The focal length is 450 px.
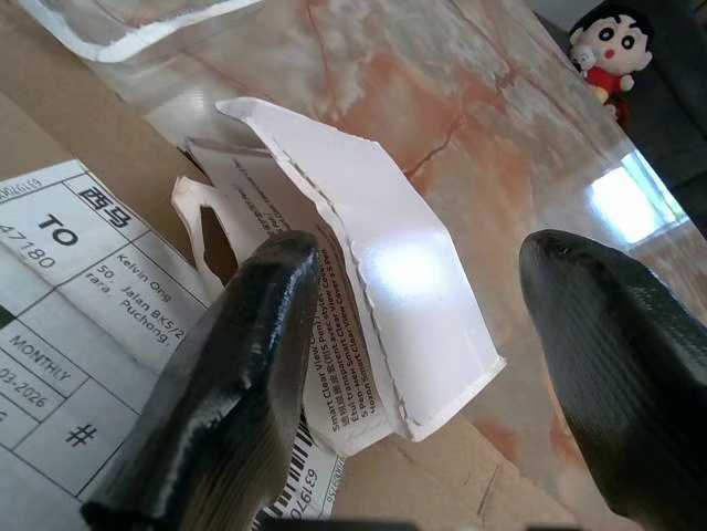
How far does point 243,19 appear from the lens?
6.88 inches

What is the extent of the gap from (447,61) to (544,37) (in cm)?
31.6

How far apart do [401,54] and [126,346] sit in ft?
0.737

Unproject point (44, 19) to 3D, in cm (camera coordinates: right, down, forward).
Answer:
(-8.1, -6.3, 11.6)

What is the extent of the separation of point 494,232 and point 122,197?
166 millimetres

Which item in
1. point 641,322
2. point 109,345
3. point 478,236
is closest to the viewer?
point 641,322

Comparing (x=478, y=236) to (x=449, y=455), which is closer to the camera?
(x=449, y=455)

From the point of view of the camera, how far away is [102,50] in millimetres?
120

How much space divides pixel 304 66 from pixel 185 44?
0.054 meters

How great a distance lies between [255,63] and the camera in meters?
0.168

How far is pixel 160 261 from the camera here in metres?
0.100

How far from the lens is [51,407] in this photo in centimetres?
7.3

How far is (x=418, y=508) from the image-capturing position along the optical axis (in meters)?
0.113

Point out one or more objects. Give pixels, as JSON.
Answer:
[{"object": "white card", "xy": [376, 267]}]

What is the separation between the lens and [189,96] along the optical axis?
13.9 cm

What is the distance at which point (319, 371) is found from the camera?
108 mm

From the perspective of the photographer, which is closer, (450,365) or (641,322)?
(641,322)

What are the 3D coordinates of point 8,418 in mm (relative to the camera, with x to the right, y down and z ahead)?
(-53, 24, 68)
